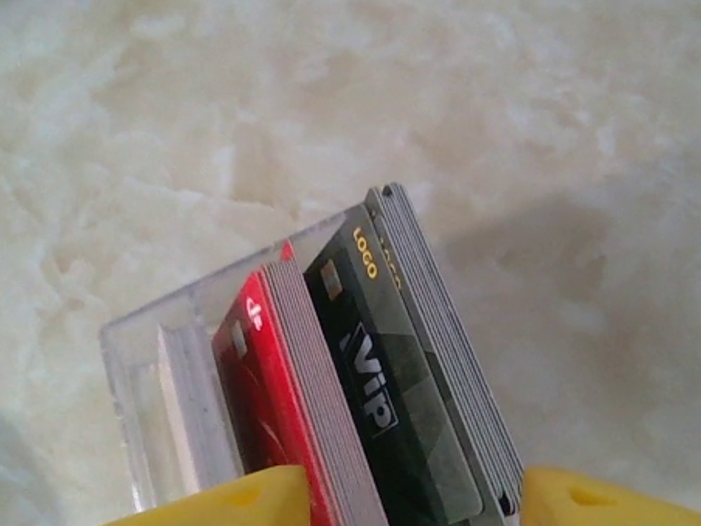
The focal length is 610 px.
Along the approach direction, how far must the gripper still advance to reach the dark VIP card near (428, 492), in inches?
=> 1.8in.
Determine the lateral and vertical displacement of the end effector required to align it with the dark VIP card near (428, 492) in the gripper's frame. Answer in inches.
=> Right by 0.1in, down by 1.8in.
